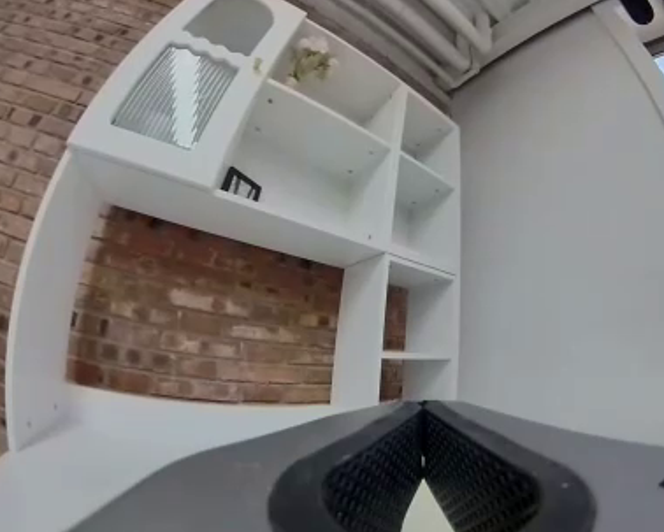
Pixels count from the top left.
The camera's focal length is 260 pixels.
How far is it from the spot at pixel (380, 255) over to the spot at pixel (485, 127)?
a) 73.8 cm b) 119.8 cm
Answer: b) 119.8 cm
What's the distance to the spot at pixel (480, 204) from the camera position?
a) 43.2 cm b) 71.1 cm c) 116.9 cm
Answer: c) 116.9 cm
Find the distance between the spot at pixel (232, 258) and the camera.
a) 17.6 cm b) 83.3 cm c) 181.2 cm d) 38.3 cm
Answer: b) 83.3 cm
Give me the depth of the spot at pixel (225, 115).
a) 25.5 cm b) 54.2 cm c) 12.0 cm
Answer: b) 54.2 cm
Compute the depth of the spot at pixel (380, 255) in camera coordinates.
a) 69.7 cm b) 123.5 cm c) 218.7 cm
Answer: a) 69.7 cm
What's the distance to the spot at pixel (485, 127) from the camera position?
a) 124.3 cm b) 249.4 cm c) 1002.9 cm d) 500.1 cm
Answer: a) 124.3 cm
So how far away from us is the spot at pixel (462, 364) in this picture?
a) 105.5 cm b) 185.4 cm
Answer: a) 105.5 cm
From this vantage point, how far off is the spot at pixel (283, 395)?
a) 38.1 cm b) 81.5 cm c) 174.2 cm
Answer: b) 81.5 cm
